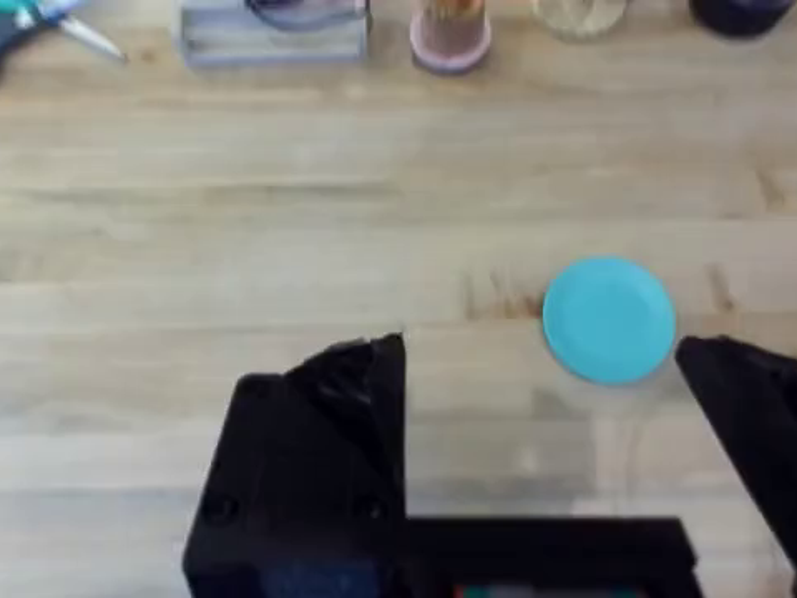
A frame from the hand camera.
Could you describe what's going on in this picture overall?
A black gripper is held over a light wooden surface with a small round blue plate on it. Several other items are lined up along the far edge, partly cut off, including a pale rectangular tray or frame and a round holder with a pinkish base. Most of the surface is clear.
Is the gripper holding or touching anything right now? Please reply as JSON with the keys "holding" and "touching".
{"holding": null, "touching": null}
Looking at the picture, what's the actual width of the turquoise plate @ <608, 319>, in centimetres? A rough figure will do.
12 centimeters
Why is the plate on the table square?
It isn't square; it's round.
